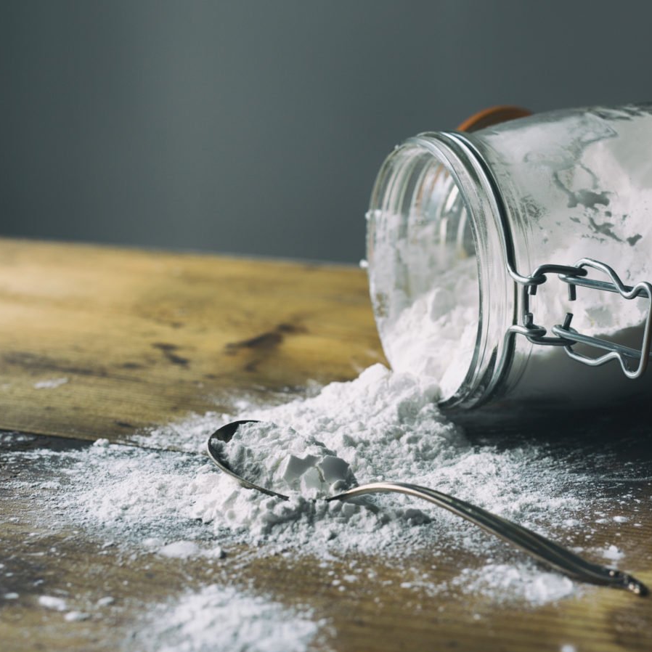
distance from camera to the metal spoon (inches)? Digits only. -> 16.1
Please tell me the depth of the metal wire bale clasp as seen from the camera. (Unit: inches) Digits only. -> 17.2
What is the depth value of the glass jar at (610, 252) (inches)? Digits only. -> 17.9
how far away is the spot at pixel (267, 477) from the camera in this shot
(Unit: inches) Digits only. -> 17.3
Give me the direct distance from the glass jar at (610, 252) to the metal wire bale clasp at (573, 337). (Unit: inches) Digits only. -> 1.4
